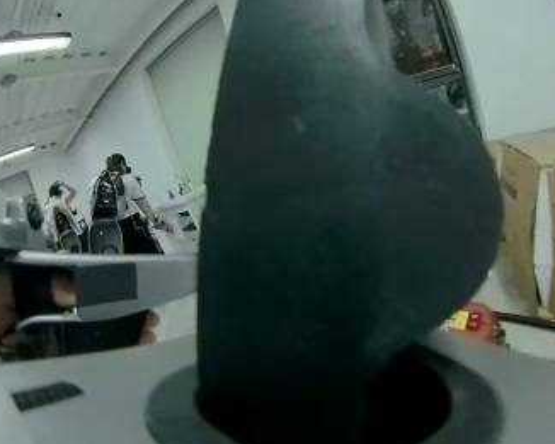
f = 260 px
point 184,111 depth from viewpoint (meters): 2.90
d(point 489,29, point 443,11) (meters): 0.46
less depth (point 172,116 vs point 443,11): point 443,11
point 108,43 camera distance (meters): 2.49
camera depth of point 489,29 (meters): 0.99
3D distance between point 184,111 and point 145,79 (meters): 0.80
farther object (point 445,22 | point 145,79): point 145,79
